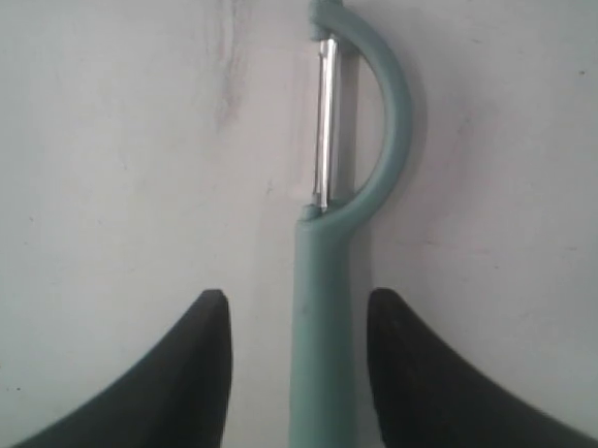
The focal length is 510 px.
I want to know how far the point at (x=365, y=151) is from the camera.
Roughly 16.4 centimeters
What's the range from the camera to the point at (x=76, y=189)?
Roughly 17.5 centimeters
Estimate, in the real 3D scene, the distance from the point at (x=365, y=151) to the point at (x=125, y=232).
Roughly 8.7 centimeters
closest to cam between the point at (x=92, y=352) and the point at (x=565, y=39)?
The point at (x=565, y=39)
How much distance separates the camera from the point at (x=125, y=232)?
Roughly 17.7 centimeters
the depth at the point at (x=493, y=231)?
Roughly 16.6 centimeters
Estimate the camera's range to the point at (x=427, y=126).
Roughly 16.0 centimeters
